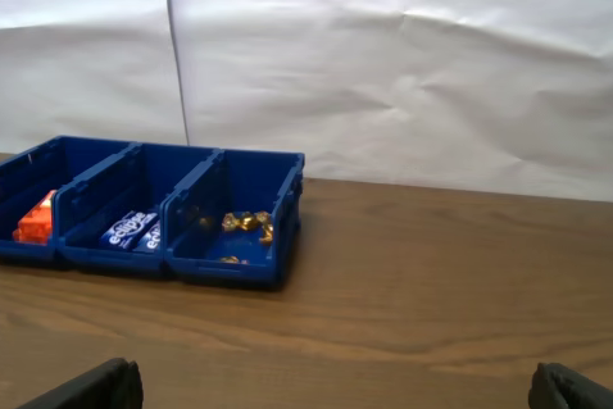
The lateral offset of the blue plastic tray at 113,178 from the gripper fingertips is 0.241 m left.
The axial distance from the jaws to the blue plastic tray at 113,178 is 0.331 m.
